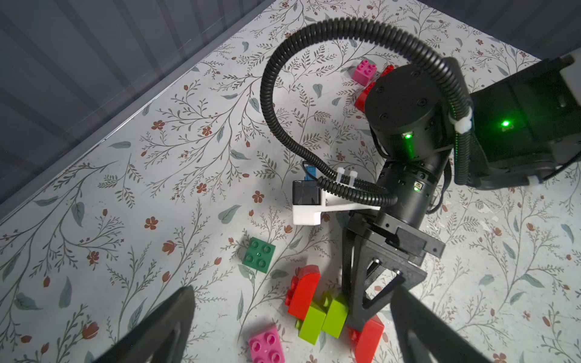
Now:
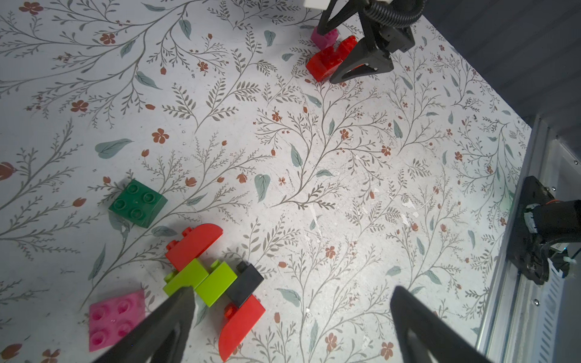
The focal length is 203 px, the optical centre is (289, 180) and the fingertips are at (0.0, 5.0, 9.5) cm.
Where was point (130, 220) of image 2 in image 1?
[257, 269]
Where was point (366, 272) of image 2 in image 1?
[458, 285]
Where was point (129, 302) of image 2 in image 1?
[273, 335]
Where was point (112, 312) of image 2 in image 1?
[264, 344]
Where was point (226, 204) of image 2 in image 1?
[319, 242]
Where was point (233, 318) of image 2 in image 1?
[360, 340]
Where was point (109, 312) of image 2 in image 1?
[263, 344]
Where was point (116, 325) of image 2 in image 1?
[268, 354]
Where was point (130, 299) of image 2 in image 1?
[272, 332]
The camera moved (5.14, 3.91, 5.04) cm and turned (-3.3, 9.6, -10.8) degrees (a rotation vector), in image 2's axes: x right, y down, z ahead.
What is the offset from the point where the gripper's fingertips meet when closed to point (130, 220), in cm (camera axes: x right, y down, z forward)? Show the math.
Match in image 1: (257, 269)
Lens distortion: small
Without the rotation = (257, 269) rotated by (3.3, -9.6, 10.8) degrees = (206, 248)
Shift in x = 206 - 130 = 76 px
Pixels from centre = 206 - 289 = -83 px
Depth = (focal length * move right - pixels from centre * move ahead) / shift = (203 * 5.14 - (-83) * 5.04) / 76 = (1043.42 - (-418.32)) / 76 = 1461.74 / 76 = 19.2 cm
Right of the camera ~ -15.1 cm
Down from the camera ~ 3.5 cm
Offset = (right, down, depth) - fingertips = (-15.1, 3.5, 19.2) - (0.0, 5.0, 9.5) = (-15.1, -1.5, 9.7) cm
Between the fingers? no
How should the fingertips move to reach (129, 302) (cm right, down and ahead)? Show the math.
Match in image 1: (273, 335)
Lens distortion: small
Without the rotation = (273, 335) rotated by (3.3, -9.6, 10.8) degrees = (212, 314)
Shift in x = 212 - 129 = 83 px
Pixels from centre = 212 - 289 = -77 px
Depth = (focal length * move right - pixels from centre * move ahead) / shift = (203 * 5.14 - (-77) * 5.04) / 83 = (1043.42 - (-388.08)) / 83 = 1431.5 / 83 = 17.2 cm
Right of the camera ~ -13.7 cm
Down from the camera ~ 9.7 cm
Offset = (right, down, depth) - fingertips = (-13.7, 9.7, 17.2) - (0.0, 5.0, 9.5) = (-13.7, 4.7, 7.7) cm
Between the fingers? no
